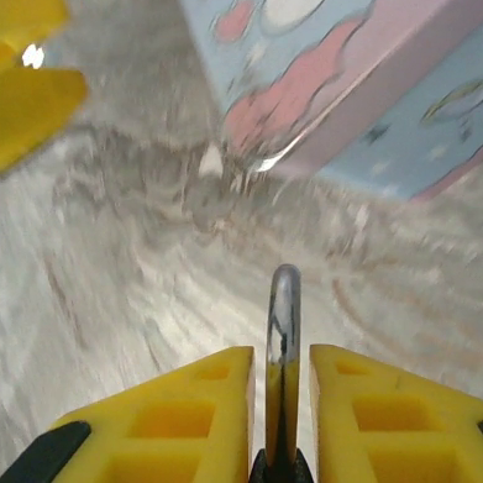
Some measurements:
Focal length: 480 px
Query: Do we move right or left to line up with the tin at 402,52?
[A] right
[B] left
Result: A
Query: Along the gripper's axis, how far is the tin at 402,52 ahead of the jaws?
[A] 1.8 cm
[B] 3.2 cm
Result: B
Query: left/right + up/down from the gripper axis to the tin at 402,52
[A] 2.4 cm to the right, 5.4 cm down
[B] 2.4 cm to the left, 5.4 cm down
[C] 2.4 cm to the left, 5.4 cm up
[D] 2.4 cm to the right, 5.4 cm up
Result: D
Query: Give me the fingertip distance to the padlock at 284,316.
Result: 1.6 cm.
